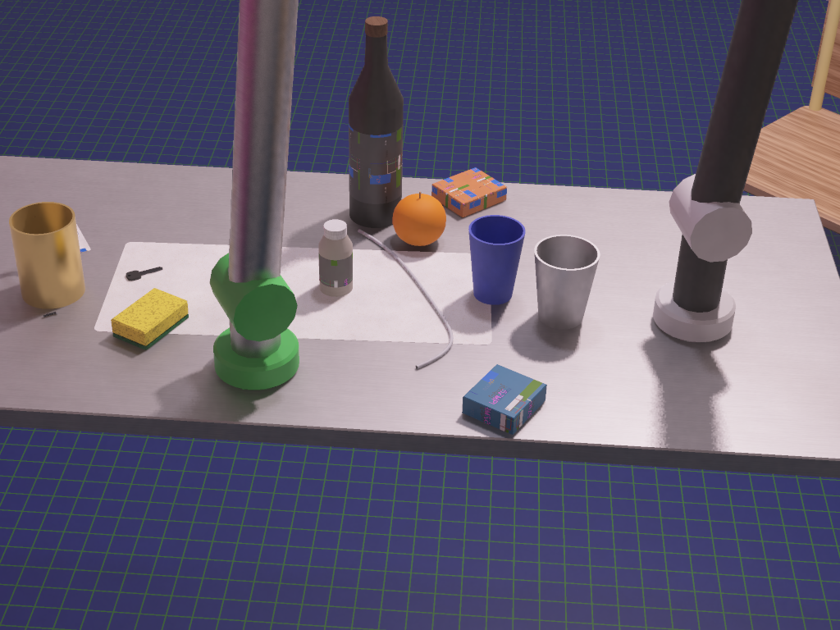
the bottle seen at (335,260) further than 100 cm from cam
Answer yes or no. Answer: Yes
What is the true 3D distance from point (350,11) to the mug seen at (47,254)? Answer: Approx. 311 cm
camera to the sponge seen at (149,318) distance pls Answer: Approx. 173 cm
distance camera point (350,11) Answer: Approx. 470 cm
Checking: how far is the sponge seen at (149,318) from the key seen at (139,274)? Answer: Approx. 14 cm
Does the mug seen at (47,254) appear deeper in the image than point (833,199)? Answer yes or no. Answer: No
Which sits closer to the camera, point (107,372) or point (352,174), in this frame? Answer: Point (107,372)
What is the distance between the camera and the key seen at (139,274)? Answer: Approx. 186 cm
